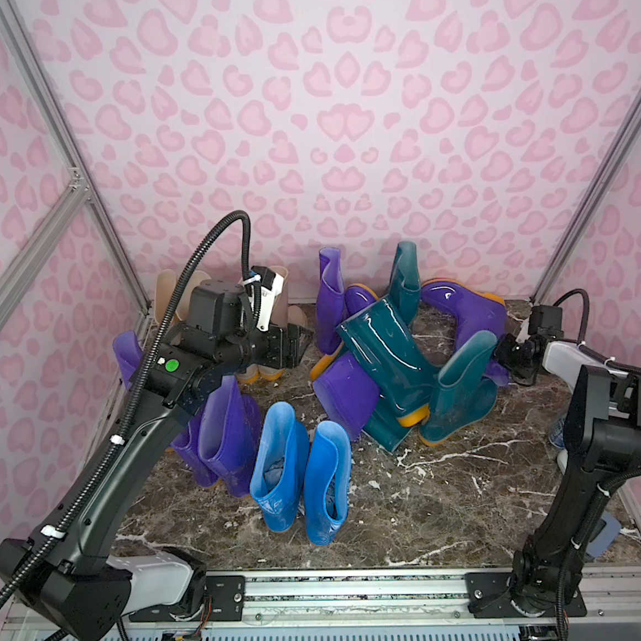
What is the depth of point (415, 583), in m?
0.775
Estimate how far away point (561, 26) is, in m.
0.762
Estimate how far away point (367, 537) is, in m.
0.823
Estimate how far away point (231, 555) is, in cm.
80.0
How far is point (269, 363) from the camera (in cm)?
61.9
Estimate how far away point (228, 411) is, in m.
0.703
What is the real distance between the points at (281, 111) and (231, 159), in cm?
15.8
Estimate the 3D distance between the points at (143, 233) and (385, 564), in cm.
97.2
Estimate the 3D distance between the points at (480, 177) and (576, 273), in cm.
39.0
